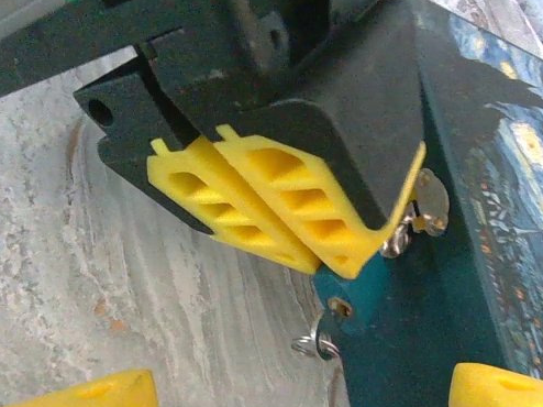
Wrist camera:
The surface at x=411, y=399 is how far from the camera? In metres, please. Depth: 0.13 metres.
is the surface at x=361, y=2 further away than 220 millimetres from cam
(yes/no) No
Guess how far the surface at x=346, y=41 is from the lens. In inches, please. Roughly 3 inches.
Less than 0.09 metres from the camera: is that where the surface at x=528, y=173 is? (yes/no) No
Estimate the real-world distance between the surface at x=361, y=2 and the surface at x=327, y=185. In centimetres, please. 4 centimetres or so.
